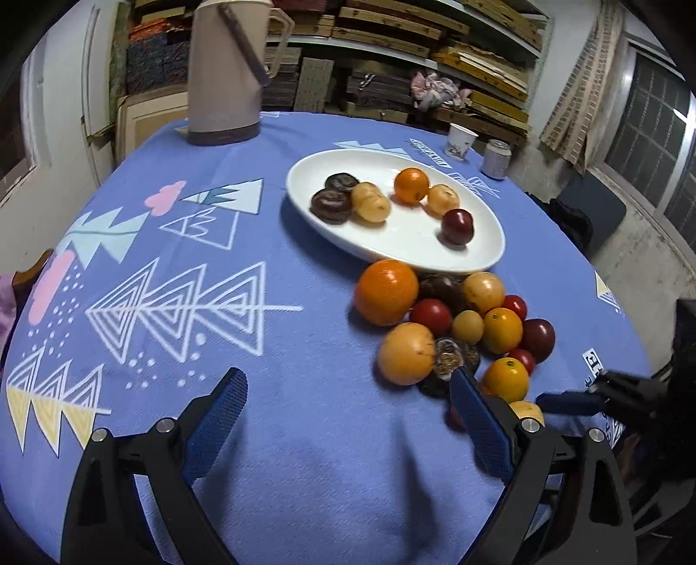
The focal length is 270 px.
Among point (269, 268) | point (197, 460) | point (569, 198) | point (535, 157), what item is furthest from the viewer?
point (535, 157)

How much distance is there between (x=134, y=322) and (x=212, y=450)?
0.15 metres

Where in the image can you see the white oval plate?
(404, 252)

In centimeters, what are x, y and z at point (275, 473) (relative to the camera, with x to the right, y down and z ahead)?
(-4.0, 9.7, 11.9)

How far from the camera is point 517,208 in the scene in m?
0.45

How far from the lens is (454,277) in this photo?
20.5 centimetres

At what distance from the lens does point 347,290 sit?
218 millimetres

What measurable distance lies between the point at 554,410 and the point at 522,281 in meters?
0.19

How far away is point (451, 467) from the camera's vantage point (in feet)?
0.44

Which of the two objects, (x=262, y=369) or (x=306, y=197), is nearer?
(x=262, y=369)

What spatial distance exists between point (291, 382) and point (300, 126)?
0.56 m

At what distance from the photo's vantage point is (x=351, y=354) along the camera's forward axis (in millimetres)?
180

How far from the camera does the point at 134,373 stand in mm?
133

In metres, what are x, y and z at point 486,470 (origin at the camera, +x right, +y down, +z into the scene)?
(0.091, 0.116, 0.132)

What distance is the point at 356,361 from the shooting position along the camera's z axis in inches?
7.00

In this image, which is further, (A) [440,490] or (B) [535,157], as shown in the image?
(B) [535,157]

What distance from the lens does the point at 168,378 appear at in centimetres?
14.0

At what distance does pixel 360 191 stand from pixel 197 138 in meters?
0.39
